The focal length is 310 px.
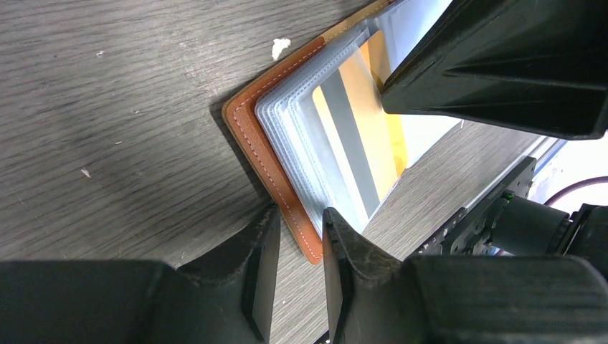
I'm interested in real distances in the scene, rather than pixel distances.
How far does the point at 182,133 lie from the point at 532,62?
4.85 inches

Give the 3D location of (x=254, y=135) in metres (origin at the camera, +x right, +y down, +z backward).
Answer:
(-0.019, -0.015, -0.121)

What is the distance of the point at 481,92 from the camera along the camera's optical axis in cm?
12.1

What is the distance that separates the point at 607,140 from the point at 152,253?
675 millimetres

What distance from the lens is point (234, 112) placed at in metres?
0.115

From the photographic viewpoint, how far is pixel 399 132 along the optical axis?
0.532ft

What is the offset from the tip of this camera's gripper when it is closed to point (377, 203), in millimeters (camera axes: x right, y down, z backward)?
(43, -2, -21)

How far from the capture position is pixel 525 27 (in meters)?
0.094

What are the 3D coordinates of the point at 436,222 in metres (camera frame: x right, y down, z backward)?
(0.120, 0.044, -0.279)

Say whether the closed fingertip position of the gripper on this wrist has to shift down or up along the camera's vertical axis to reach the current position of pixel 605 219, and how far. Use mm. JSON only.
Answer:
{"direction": "down", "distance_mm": 23}

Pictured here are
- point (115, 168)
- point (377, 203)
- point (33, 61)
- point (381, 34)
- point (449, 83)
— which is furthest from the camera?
point (377, 203)

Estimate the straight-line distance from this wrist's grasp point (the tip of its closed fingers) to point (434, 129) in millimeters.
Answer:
97

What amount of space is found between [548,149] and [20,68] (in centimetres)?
56.1

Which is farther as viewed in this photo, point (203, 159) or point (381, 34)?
point (381, 34)

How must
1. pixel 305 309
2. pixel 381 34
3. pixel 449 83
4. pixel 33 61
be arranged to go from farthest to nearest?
pixel 305 309 → pixel 381 34 → pixel 449 83 → pixel 33 61

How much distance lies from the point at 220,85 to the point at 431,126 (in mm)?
124

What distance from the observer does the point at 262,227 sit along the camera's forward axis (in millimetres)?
108

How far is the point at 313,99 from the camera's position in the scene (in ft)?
0.398

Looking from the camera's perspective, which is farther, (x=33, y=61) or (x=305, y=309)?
(x=305, y=309)

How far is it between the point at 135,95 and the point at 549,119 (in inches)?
5.71

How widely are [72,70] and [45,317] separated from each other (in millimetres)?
82

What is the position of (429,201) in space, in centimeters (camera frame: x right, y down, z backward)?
(10.5, 2.2, -25.6)

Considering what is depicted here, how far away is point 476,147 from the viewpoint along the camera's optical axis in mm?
282

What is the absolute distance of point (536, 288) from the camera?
1.26 inches

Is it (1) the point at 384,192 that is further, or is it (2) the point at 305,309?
(2) the point at 305,309

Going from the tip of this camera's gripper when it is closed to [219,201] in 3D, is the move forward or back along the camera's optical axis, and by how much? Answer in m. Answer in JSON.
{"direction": "back", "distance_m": 0.019}

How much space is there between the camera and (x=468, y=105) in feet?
0.426
